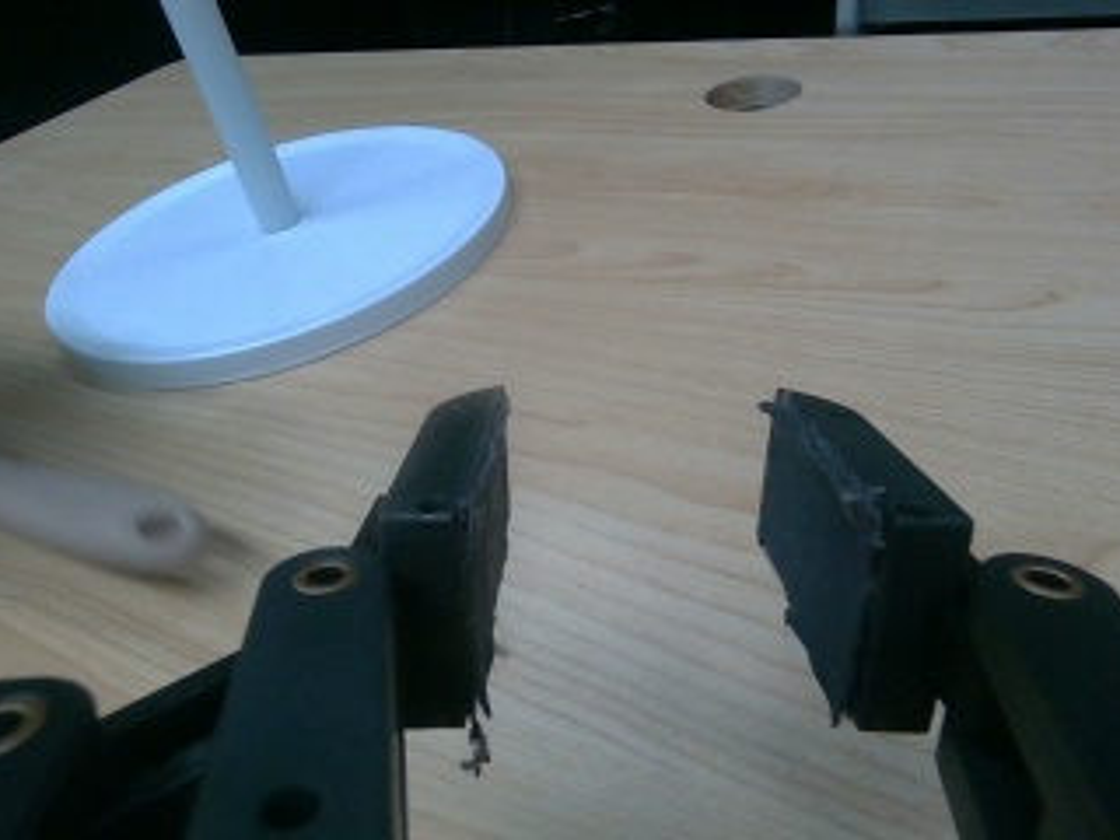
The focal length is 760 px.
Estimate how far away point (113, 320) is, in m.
0.307
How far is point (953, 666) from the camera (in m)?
0.072
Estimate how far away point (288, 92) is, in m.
0.549
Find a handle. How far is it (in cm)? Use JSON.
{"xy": [96, 516], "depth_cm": 19.6}
